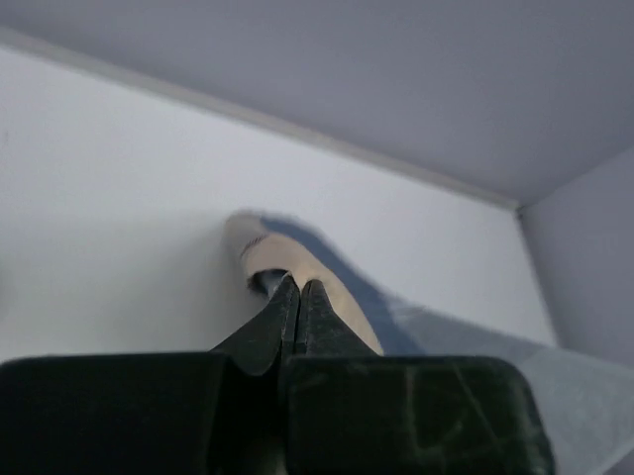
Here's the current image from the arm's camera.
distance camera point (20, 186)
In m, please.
Roughly 0.423m.
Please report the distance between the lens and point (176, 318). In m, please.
About 0.431m from the camera.
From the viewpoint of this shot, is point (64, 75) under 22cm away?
No
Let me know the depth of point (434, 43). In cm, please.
Looks like 55.6cm.
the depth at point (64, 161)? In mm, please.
Roughly 460mm.
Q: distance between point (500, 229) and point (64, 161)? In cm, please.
I'd say 80.1cm.
